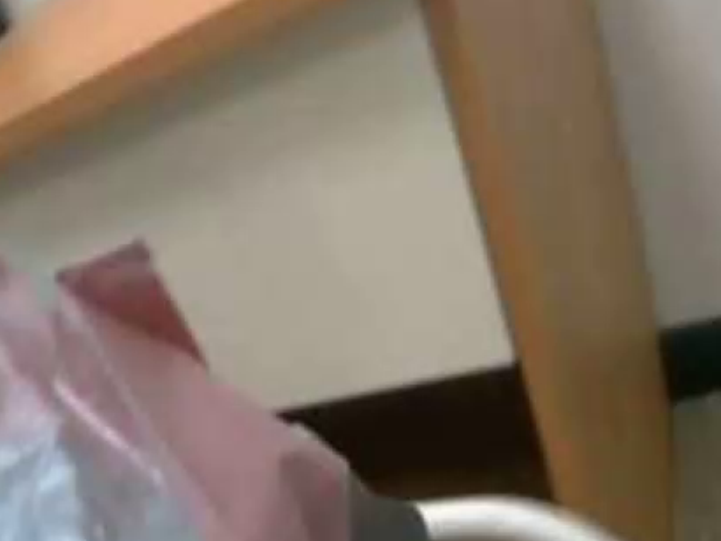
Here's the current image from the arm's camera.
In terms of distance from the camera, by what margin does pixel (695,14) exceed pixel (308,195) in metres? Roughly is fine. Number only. 0.27
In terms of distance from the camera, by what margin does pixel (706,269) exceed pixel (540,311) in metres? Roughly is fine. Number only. 0.34
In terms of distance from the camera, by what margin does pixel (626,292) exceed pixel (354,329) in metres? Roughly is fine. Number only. 0.21
